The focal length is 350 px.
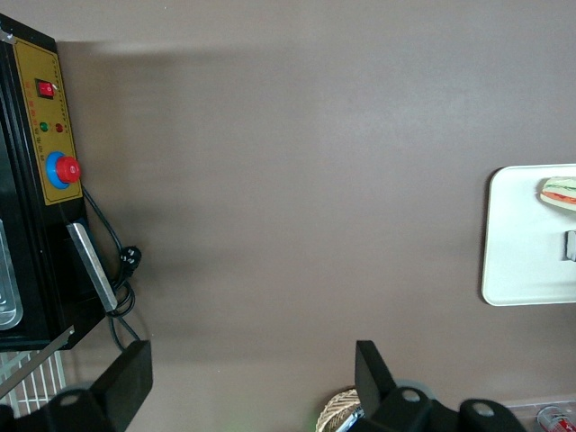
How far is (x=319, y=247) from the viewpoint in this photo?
1.998ft

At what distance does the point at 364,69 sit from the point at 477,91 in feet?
0.610

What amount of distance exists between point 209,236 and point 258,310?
6.34 inches

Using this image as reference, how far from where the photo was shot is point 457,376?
2.191 feet

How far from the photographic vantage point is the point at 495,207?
59.1 cm

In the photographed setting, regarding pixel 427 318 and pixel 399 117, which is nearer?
pixel 399 117

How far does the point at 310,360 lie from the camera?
2.150 ft

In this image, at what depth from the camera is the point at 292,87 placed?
0.551m

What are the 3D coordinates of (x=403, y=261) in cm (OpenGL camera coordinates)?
(20.0, -7.2, -61.5)

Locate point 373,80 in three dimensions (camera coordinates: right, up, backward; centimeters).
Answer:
(13.2, 22.2, -55.0)

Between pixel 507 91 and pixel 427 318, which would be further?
pixel 427 318

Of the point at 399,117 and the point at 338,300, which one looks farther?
the point at 338,300

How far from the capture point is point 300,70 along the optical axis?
545mm

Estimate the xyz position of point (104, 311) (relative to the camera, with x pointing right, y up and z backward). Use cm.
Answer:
(-32.1, -15.8, -60.0)

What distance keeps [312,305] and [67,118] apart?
0.503 m

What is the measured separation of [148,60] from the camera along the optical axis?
1.773ft

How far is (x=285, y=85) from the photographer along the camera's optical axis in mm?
550

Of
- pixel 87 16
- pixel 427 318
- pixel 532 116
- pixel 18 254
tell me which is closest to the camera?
pixel 18 254

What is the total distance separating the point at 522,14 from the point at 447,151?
0.227 m

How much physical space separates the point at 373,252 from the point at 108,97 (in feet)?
1.655

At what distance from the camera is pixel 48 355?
17.94 inches

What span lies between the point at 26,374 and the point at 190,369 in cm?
28.6

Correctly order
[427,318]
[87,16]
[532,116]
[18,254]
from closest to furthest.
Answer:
1. [18,254]
2. [87,16]
3. [532,116]
4. [427,318]
